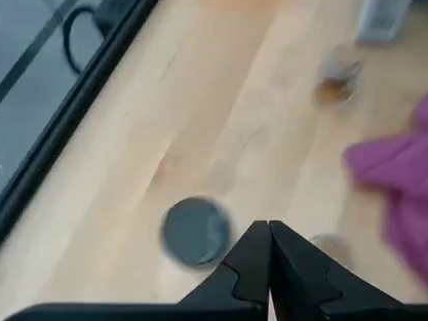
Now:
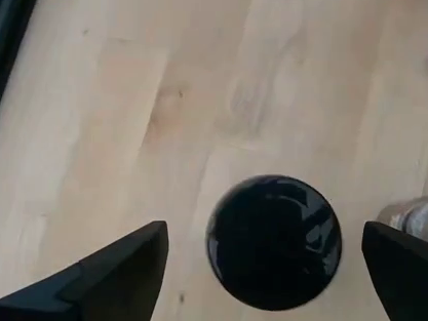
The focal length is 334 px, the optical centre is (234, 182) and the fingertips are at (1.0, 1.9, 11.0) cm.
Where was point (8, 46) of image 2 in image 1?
[74, 121]
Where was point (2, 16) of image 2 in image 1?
[75, 102]
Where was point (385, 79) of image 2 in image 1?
[313, 163]
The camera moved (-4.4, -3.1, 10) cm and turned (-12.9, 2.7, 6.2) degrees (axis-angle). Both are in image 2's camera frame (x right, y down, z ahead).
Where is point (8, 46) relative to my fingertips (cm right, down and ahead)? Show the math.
Same point in image 1: (74, 121)
Lens distortion: small
Without the rotation = (74, 121) rotated by (12.9, -2.7, -6.2) degrees = (32, 57)
Disparity in x = 32 - 8 = 24 px
Pixels from centre = 32 - 234 = -202 px
Depth = (focal length * move right - pixels from centre * move ahead) / disparity = (334 * (-4.4) - (-202) * 10) / 24 = (-1469.6 - (-2020)) / 24 = 550.4 / 24 = 22.9 cm
Right of the camera ≈ -15.7 cm
Down from the camera ≈ -9.5 cm
From the fingertips = (right, down, depth) - fingertips = (-15.7, -9.5, 22.9) - (1.0, 1.9, 11.0) = (-16.7, -11.4, 11.9) cm
Between the fingers? no
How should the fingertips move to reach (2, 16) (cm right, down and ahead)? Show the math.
Same point in image 1: (75, 102)
Lens distortion: small
Without the rotation = (75, 102) rotated by (12.9, -2.7, -6.2) degrees = (28, 35)
Disparity in x = 28 - 2 = 26 px
Pixels from centre = 28 - 234 = -206 px
Depth = (focal length * move right - pixels from centre * move ahead) / disparity = (334 * (-4.4) - (-206) * 10) / 26 = (-1469.6 - (-2060)) / 26 = 590.4 / 26 = 22.7 cm
Right of the camera ≈ -16.0 cm
Down from the camera ≈ -11.5 cm
From the fingertips = (right, down, depth) - fingertips = (-16.0, -11.5, 22.7) - (1.0, 1.9, 11.0) = (-17.0, -13.4, 11.7) cm
Between the fingers? no
